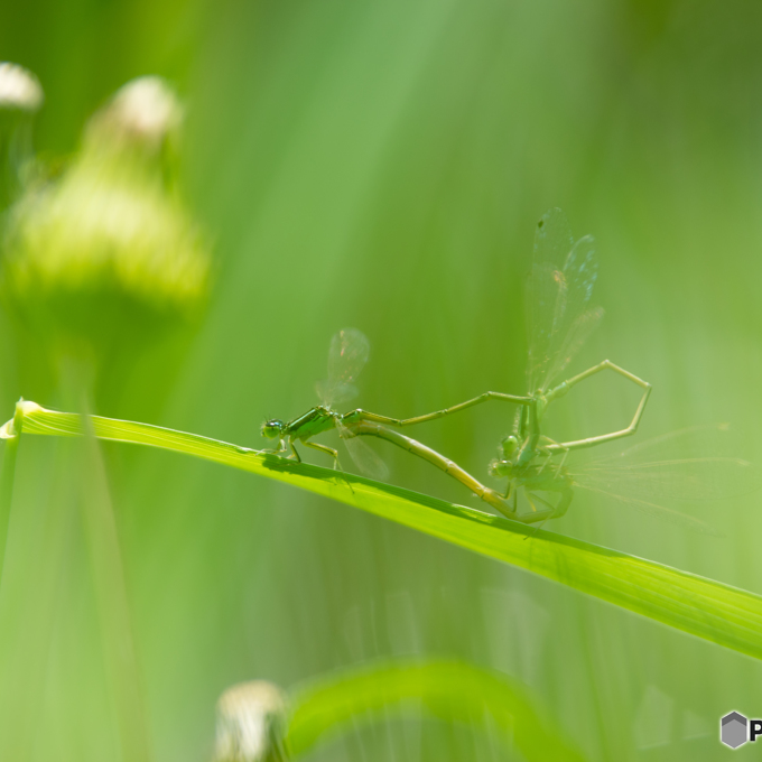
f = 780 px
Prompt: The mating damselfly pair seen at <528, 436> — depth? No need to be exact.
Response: 8 centimetres

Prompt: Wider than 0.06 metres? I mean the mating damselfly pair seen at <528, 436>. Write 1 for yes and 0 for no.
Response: 0

